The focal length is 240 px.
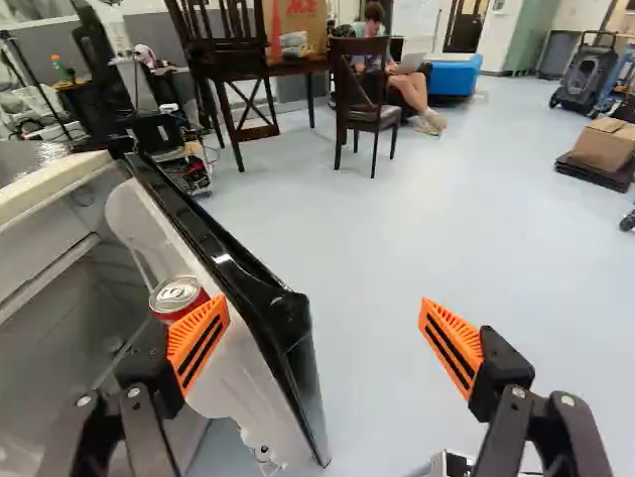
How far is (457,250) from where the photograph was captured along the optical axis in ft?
4.242

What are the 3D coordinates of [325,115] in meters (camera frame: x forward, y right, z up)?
(3.463, 0.115, 1.729)

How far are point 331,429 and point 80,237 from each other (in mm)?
800

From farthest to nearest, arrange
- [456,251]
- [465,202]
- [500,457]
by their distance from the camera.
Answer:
[465,202] > [456,251] > [500,457]

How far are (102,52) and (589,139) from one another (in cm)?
383.2

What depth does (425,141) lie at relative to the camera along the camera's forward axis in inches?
100.07

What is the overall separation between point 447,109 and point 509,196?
2.461 metres

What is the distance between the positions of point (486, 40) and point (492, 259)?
6.793 m

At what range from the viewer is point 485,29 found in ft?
17.257

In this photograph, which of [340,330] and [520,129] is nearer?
[340,330]

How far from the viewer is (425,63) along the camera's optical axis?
8.757 feet

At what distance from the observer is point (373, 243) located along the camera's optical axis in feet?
4.501

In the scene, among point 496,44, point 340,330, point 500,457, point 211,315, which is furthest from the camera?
point 496,44

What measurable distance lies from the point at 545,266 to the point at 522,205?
0.603 meters

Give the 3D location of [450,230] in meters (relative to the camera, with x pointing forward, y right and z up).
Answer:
(1.423, 0.803, 0.047)

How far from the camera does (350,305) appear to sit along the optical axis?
41.75 inches

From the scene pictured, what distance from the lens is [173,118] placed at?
4.871ft

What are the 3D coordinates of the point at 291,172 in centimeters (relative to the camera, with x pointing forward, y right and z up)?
(213.6, -21.9, 56.8)

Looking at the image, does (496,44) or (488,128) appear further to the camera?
(496,44)

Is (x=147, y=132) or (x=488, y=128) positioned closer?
(x=147, y=132)

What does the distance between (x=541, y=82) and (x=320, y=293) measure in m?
7.184

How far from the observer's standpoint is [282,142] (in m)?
2.717

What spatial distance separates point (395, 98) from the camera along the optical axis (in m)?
2.732
